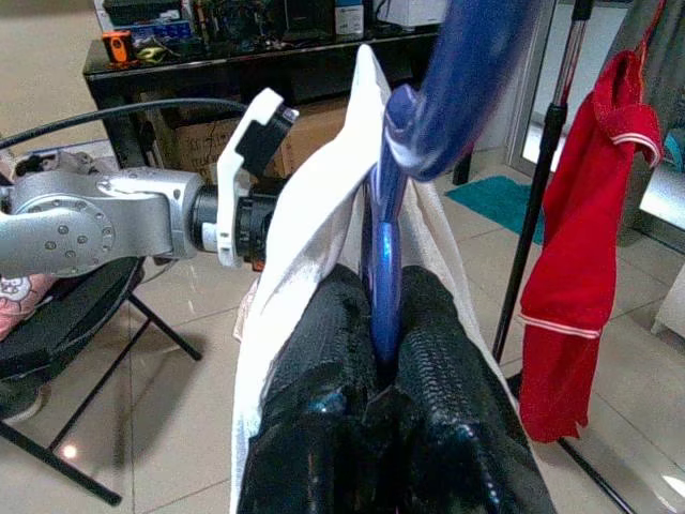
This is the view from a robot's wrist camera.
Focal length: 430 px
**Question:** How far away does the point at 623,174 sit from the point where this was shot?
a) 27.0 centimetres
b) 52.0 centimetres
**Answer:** b

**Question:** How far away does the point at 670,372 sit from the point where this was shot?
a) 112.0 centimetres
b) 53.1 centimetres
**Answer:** a

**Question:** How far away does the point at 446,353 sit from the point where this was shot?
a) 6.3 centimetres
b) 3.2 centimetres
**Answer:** a

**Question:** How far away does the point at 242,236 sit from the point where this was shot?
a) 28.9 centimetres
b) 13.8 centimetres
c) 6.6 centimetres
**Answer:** a

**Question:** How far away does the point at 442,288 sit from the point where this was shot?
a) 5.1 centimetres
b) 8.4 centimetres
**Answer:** b

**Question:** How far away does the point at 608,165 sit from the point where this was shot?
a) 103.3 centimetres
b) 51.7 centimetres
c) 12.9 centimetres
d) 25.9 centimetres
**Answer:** b

